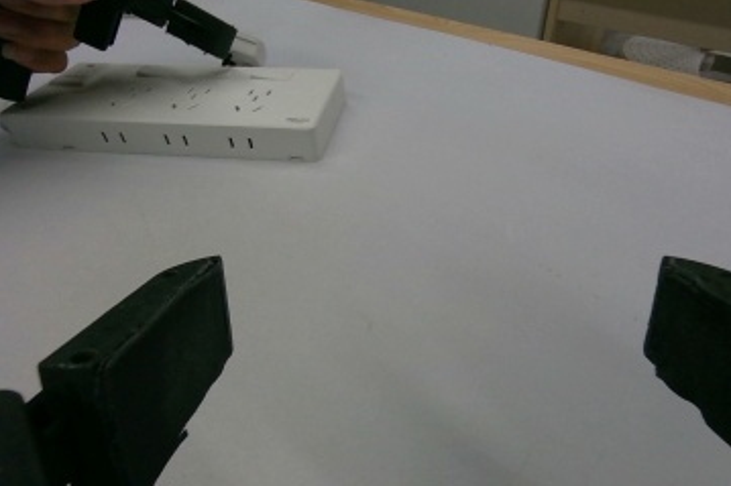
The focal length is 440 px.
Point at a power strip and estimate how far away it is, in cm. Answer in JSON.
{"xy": [129, 108], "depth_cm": 28.8}
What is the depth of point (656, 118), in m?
0.31
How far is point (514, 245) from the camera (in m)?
0.22
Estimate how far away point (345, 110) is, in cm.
32.9
